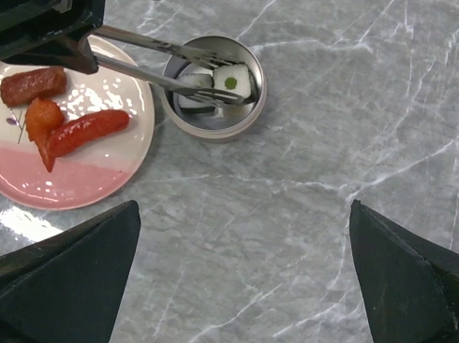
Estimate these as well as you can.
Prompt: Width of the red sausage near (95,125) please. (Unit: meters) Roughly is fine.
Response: 0.03m

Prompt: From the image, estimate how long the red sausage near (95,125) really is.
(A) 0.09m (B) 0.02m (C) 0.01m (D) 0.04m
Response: A

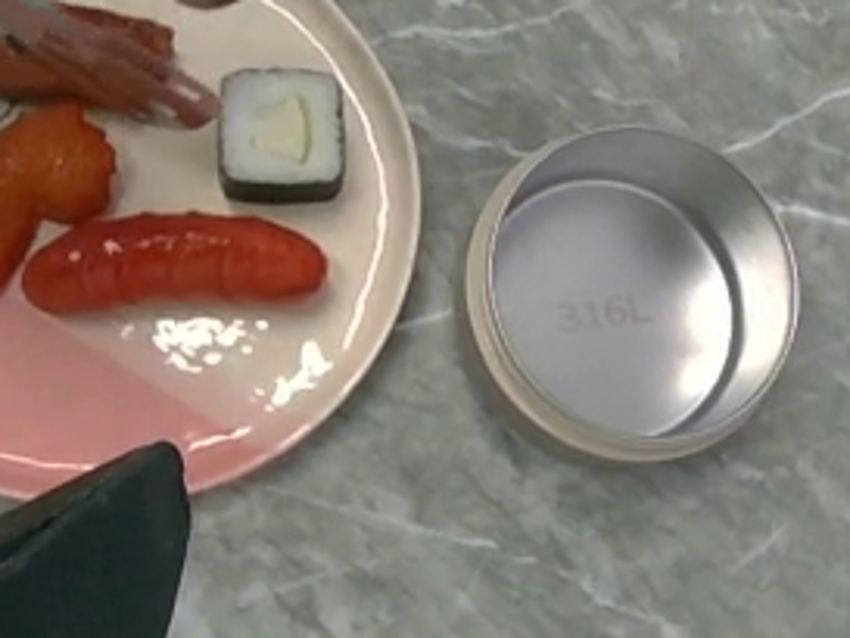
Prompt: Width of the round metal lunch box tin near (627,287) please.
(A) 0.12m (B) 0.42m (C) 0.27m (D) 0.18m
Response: A

